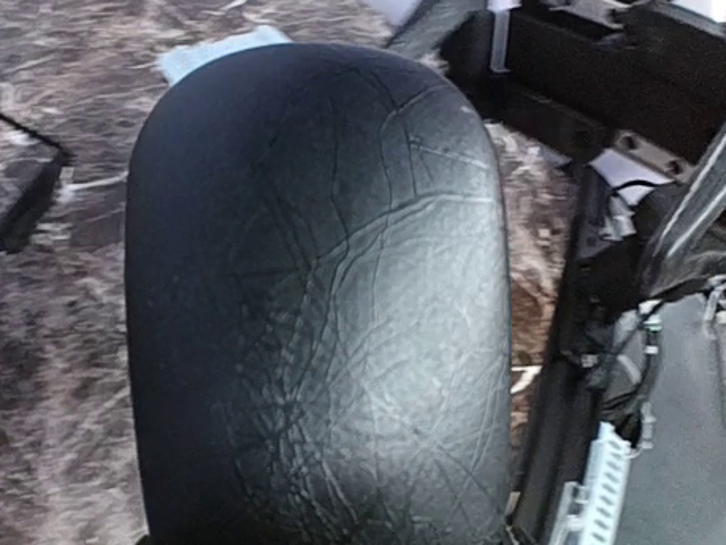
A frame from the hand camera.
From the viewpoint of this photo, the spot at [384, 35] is 51.7 cm away.
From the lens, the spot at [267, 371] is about 7.0 cm away.
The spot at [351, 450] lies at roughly 7.2 cm from the camera.
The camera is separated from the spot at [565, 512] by 35.4 cm.
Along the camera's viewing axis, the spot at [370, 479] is 7.2 cm out.
